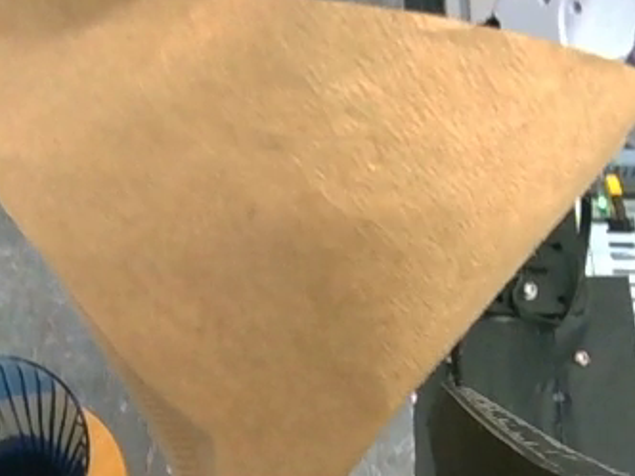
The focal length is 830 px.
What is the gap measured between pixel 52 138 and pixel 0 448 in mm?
307

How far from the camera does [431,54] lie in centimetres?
10.4

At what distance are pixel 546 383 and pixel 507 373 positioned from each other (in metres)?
0.024

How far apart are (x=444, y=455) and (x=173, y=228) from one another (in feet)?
0.219

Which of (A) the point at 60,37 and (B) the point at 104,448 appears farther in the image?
(B) the point at 104,448

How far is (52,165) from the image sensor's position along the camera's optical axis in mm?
110

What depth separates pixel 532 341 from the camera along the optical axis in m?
0.549

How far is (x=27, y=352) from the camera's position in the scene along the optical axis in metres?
0.554

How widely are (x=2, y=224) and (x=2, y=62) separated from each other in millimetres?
538

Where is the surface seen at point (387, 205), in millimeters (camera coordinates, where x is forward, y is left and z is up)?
(104, -8, 4)

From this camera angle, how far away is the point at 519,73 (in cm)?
10.7

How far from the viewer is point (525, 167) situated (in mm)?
107

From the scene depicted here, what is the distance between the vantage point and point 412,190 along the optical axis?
10.4 centimetres

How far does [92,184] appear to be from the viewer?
10.9 centimetres

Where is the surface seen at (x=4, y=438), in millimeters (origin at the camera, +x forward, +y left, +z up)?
(371, 148, -95)

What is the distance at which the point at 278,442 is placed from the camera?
0.396 ft

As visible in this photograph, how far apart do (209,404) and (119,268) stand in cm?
2.4

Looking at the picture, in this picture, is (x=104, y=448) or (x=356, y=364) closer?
(x=356, y=364)

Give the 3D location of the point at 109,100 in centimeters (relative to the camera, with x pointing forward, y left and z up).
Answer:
(10.8, 2.7, 1.8)

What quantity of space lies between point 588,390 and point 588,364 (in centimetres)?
1.8
